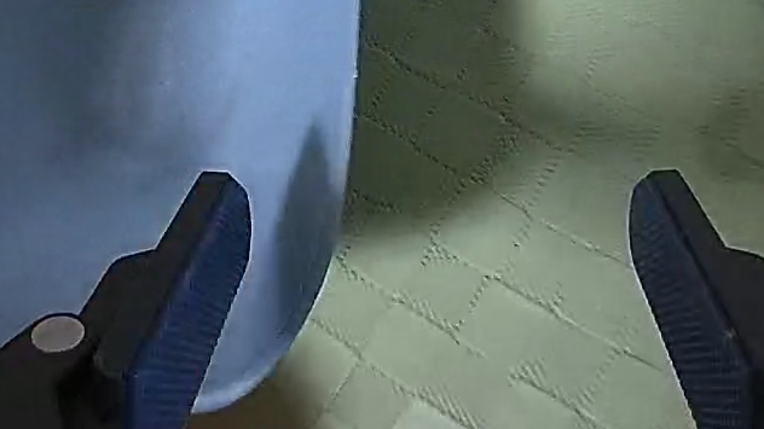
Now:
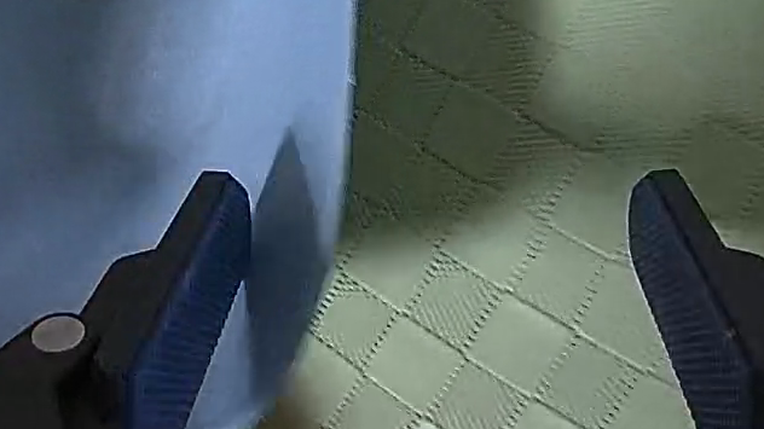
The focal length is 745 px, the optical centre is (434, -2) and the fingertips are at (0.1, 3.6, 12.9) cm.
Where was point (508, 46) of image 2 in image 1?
[493, 56]
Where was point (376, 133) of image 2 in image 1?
[375, 135]
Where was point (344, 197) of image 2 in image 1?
[345, 194]
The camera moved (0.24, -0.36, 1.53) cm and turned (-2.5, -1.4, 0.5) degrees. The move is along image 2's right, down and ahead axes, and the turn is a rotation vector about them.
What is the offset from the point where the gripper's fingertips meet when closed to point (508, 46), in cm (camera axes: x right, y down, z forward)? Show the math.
Match in image 1: (493, 56)
Lens distortion: small
With the camera's turn undone = (493, 56) rotated by (2.5, 1.4, -0.5) degrees = (512, 23)
Shift in y = 23 − 46 = -23 px
Pixels from centre = 23 − (-2) = 25 px
Depth = (focal length × move down − pixels from centre × move ahead) ÷ shift = (745 × (-0.36) − 25 × 1.53) ÷ (-23) = (-268.2 − 38.25) ÷ (-23) = -306.45 ÷ (-23) = 13.3 cm
Right of the camera = (x − centre x) × depth ÷ focal length = (508 − 434) × 13.3 ÷ 745 = 1.3 cm
Down from the camera = (y − centre y) × depth ÷ focal length = (46 − (-2)) × 13.3 ÷ 745 = 0.9 cm
From the fingertips = (right, down, depth) − fingertips = (1.3, 0.9, 13.3) − (0.1, 3.6, 12.9) = (1.2, -2.7, 0.4) cm
If I closed now, would that point be between the fingertips? no
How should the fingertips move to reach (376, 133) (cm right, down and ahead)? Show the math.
Match in image 1: (375, 135)
Lens distortion: small
With the camera's turn undone = (375, 135) rotated by (2.5, 1.4, -0.5) degrees = (395, 102)
Shift in y = 102 − 133 = -31 px
Pixels from centre = 102 − (-2) = 104 px
Depth = (focal length × move down − pixels from centre × move ahead) ÷ shift = (745 × (-0.36) − 104 × 1.53) ÷ (-31) = (-268.2 − 159.12) ÷ (-31) = -427.32 ÷ (-31) = 13.8 cm
Right of the camera = (x − centre x) × depth ÷ focal length = (376 − 434) × 13.8 ÷ 745 = -1.1 cm
Down from the camera = (y − centre y) × depth ÷ focal length = (133 − (-2)) × 13.8 ÷ 745 = 2.5 cm
From the fingertips = (right, down, depth) − fingertips = (-1.1, 2.5, 13.8) − (0.1, 3.6, 12.9) = (-1.2, -1.1, 0.9) cm
If I closed now, would that point be between the fingertips? maybe
